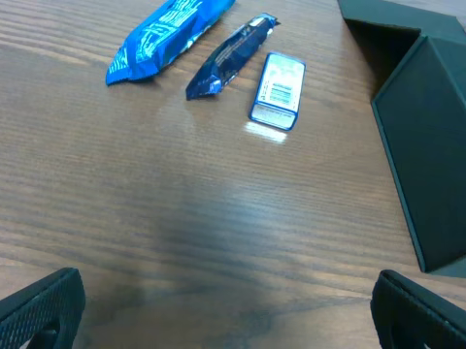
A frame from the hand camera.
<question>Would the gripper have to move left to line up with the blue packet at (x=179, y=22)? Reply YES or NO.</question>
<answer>YES.</answer>
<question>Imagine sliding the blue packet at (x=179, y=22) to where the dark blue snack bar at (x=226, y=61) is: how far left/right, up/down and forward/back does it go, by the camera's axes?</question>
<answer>Right 42 mm, down 34 mm, forward 2 mm.</answer>
